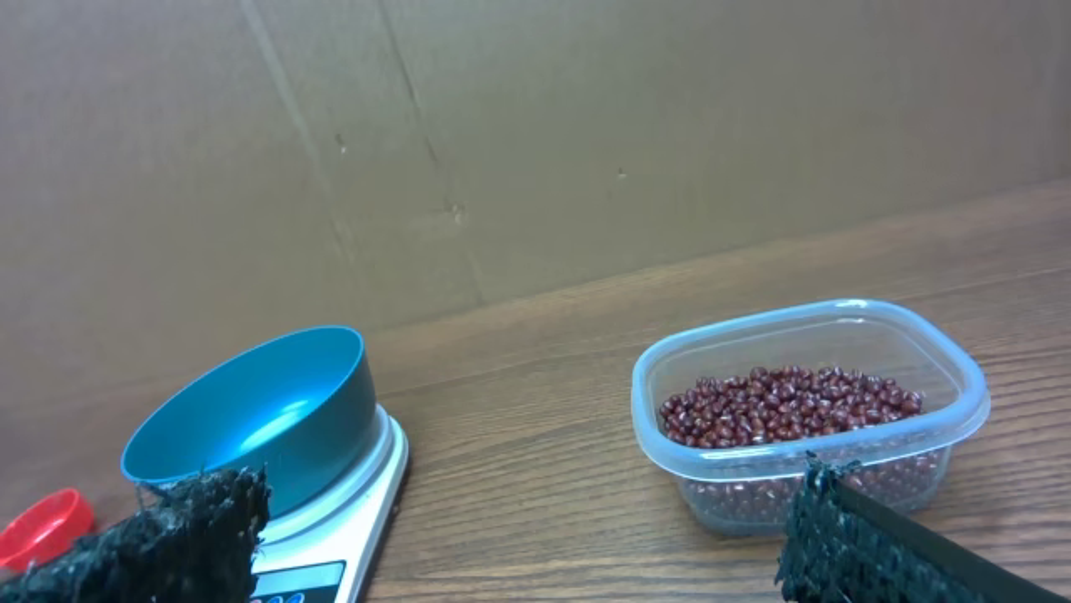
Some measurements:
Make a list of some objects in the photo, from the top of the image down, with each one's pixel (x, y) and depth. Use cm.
- blue bowl: [298, 407], 45.2 cm
- clear plastic container: [750, 489], 24.9 cm
- red plastic cup: [47, 530], 44.3 cm
- white digital scale: [327, 548], 33.4 cm

